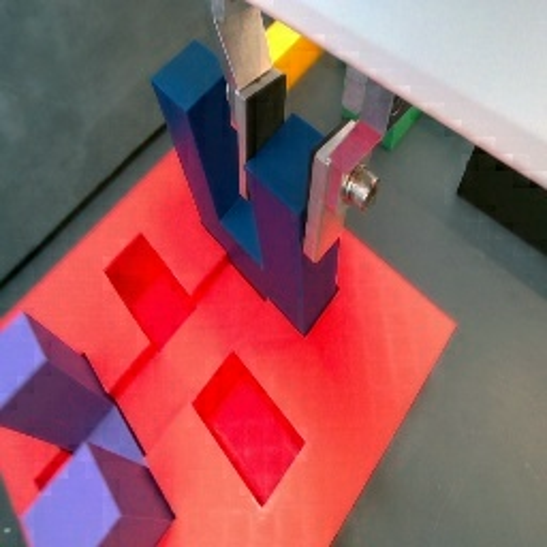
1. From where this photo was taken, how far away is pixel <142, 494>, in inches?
approximately 6.2 in
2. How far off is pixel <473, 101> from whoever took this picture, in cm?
approximately 6.0 cm
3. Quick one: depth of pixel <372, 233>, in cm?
approximately 29.0 cm
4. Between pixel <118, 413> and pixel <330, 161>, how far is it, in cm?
approximately 18.0 cm
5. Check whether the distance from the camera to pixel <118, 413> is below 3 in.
no
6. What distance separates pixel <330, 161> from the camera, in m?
approximately 0.106 m
